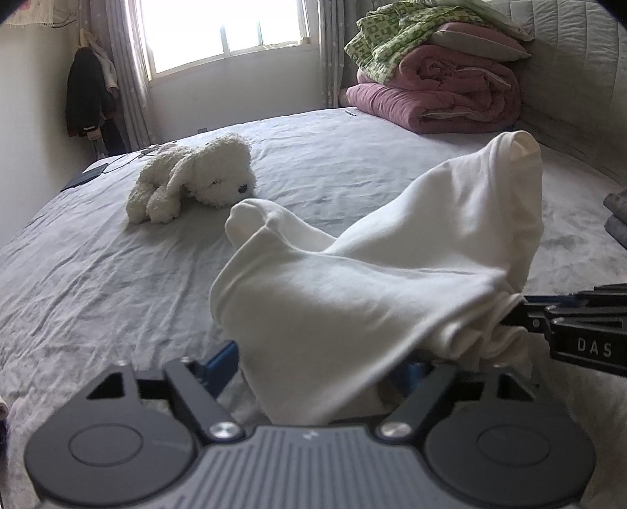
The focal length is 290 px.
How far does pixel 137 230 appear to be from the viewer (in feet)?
1.51

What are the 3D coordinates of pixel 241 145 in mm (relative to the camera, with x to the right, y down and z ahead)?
(-117, -224, 461)

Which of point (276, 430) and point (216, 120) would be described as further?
point (216, 120)

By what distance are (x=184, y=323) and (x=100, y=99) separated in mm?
2387

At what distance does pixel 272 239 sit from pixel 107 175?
1.23 m

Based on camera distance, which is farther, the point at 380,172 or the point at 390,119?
the point at 390,119

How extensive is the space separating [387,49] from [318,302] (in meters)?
1.02

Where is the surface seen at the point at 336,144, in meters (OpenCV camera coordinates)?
(0.069, -0.348, 0.724)

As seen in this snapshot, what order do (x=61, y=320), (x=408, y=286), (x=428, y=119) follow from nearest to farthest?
(x=408, y=286), (x=61, y=320), (x=428, y=119)

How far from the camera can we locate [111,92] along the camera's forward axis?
1566 mm

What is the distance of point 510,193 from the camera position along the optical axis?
17.3cm

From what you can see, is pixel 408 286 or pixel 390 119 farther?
pixel 390 119

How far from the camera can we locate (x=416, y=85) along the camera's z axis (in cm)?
73.9

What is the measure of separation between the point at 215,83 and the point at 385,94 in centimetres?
173.2

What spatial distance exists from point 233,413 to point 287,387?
8.4cm

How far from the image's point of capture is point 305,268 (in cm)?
15.4

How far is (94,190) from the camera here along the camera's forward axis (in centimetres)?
83.6

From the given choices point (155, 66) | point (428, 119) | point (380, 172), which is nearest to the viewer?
point (380, 172)

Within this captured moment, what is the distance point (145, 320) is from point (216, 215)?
0.23 meters

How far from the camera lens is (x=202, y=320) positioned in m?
0.27

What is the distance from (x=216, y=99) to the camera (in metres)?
2.00

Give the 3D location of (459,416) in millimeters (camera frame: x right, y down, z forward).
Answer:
(38, 36, 61)

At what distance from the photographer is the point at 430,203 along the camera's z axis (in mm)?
201
